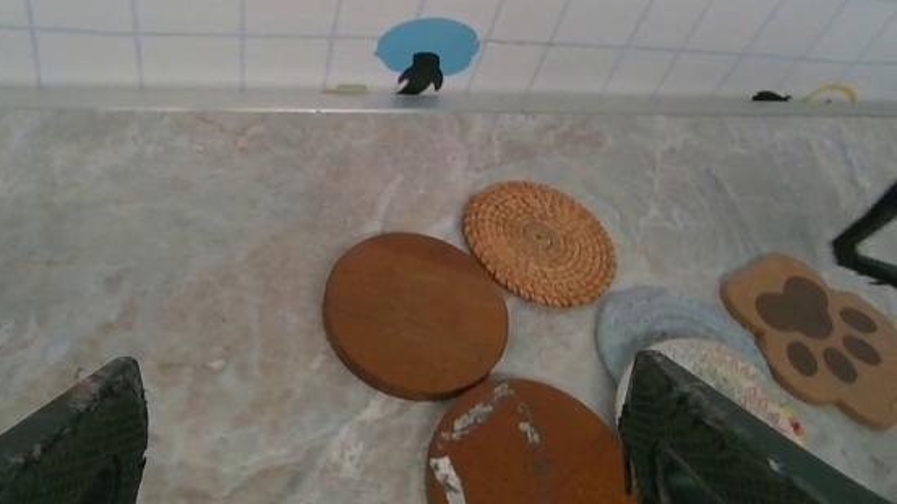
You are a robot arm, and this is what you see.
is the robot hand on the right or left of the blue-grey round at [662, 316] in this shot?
left
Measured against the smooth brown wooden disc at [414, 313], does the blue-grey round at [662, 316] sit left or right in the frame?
right
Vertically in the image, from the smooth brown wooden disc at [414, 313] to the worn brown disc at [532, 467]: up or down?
down
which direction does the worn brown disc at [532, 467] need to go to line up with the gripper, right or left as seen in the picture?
left
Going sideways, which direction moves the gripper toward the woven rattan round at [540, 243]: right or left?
right
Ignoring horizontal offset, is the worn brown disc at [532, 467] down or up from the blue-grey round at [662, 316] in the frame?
down
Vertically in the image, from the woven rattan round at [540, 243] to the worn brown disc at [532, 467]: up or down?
down
